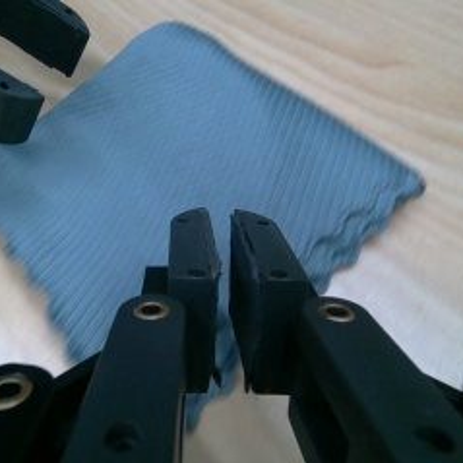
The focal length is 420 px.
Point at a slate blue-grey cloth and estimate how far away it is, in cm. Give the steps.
Pixel: (179, 134)
Endpoints: (51, 315), (278, 84)
Apparent span = √((278 - 51)² + (315 - 84)²) = 324 px
Real span ≈ 11.9 cm
Distance from the camera = focal length · real span / apparent span = 420 · 11.9 / 324 = 15.4 cm
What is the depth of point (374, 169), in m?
0.145
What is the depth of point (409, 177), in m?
0.142
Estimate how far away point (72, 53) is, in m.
0.165
